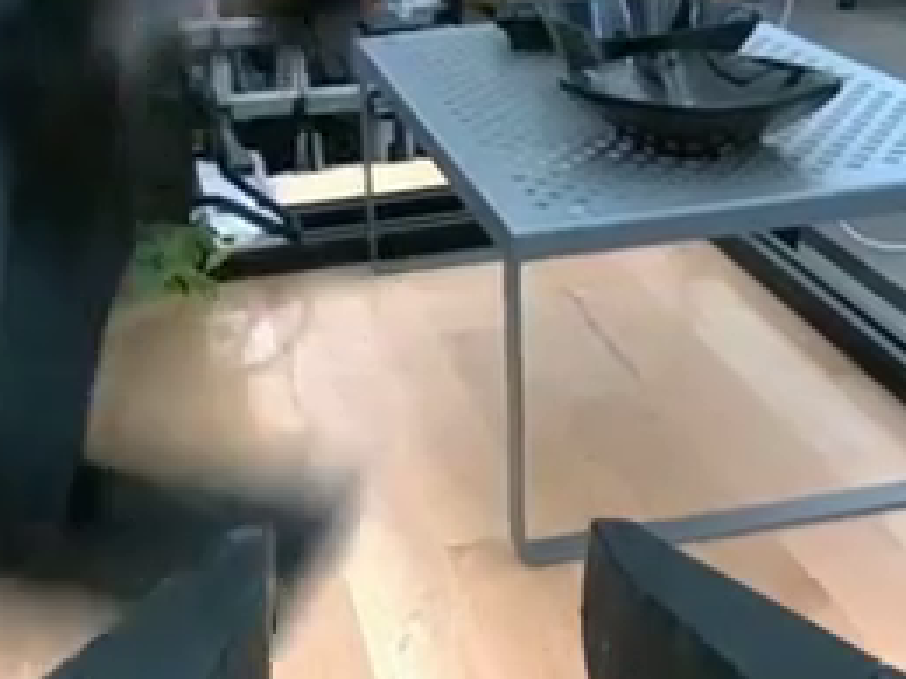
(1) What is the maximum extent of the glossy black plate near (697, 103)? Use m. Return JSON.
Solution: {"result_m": 0.093}
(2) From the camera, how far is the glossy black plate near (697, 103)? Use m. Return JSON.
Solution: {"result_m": 0.450}
